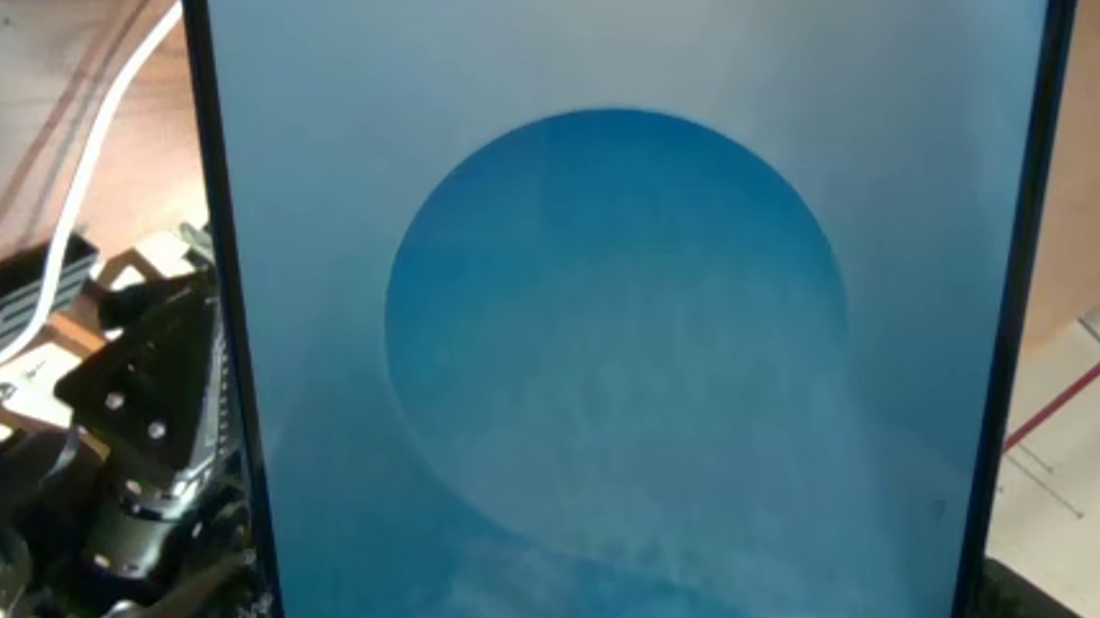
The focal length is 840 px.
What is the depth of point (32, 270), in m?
0.571
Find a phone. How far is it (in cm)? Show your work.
Location: (626, 85)
Endpoints: (226, 305), (1021, 305)
Apparent span = 1021 − 226 = 795 px
Real span ≈ 7.5 cm
Distance from the camera = focal length × real span / apparent span = 840 × 7.5 / 795 = 7.9 cm
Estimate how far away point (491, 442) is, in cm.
8.3
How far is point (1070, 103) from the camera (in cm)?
81.6
